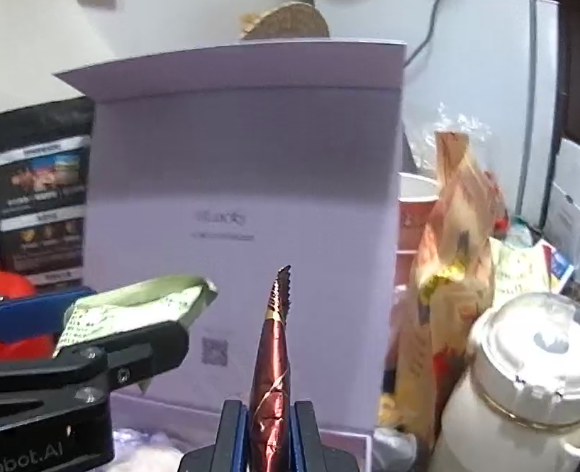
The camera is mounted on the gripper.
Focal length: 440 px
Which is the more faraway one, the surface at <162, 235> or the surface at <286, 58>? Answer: The surface at <162, 235> sits farther back.
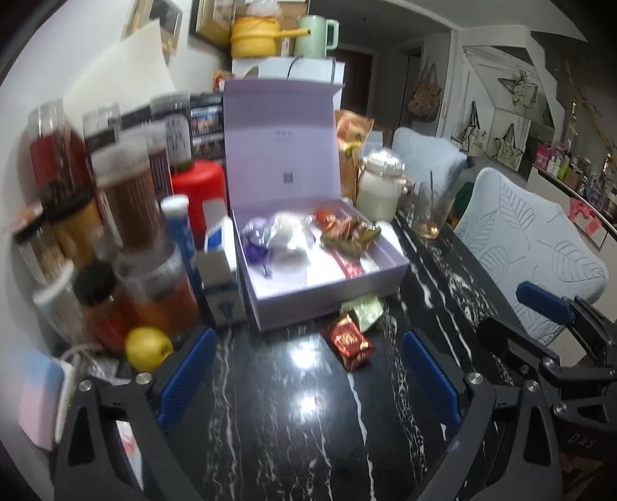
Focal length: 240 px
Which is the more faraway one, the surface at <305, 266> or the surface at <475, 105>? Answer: The surface at <475, 105> sits farther back.
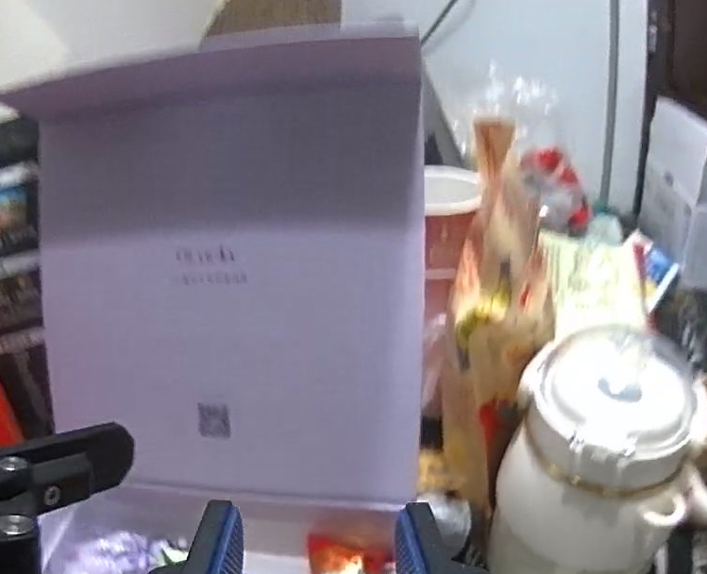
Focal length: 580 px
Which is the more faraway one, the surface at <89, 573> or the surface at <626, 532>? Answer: The surface at <89, 573> sits farther back.
